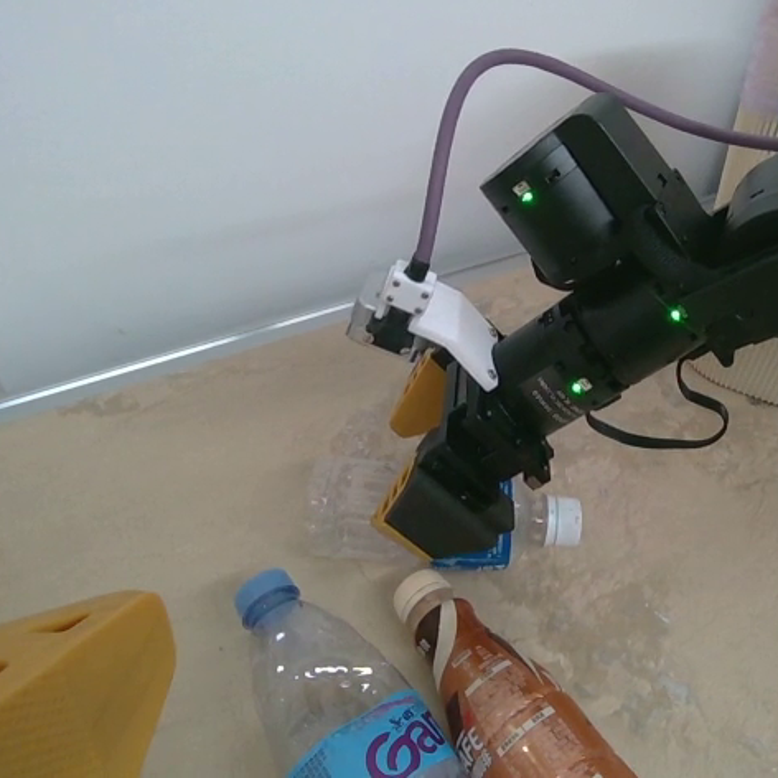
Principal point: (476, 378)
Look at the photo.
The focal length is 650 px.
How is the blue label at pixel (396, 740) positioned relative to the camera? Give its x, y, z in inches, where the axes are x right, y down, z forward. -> (-1.4, 6.2, 10.9)
